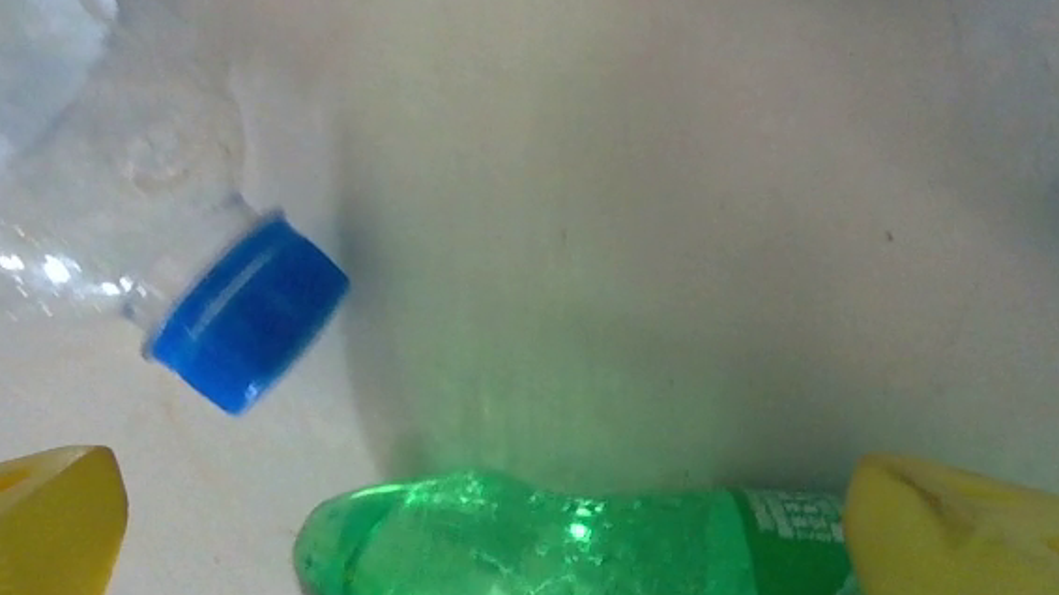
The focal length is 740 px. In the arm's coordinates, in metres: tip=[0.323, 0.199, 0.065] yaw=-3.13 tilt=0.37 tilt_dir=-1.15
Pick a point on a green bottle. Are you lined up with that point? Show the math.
Green bottle: at (629, 580)
Going straight down, the gripper lands at: (524, 364)
Offset right in the image ≈ 0.020 m
Offset up in the image ≈ -0.023 m
Image right, in the arm's axes = (cos(yaw), sin(yaw)) = (cos(-3.13), sin(-3.13)) = (-1.000, -0.012)
Image up, in the arm's axes = (-sin(yaw), cos(yaw)) = (0.012, -1.000)
Move = offset right × image right + offset up × image up = 0.020 × (-1.000, -0.012) + (-0.023) × (0.012, -1.000) = (-0.020, 0.023) m
Goal = tip + move = (0.323, 0.199) + (-0.020, 0.023) = (0.303, 0.222) m
Length of the move = √((-0.020)² + 0.023²) = 0.030 m
Lined up (within 0.02 m)? 0.030 ≥ 0.02, so no
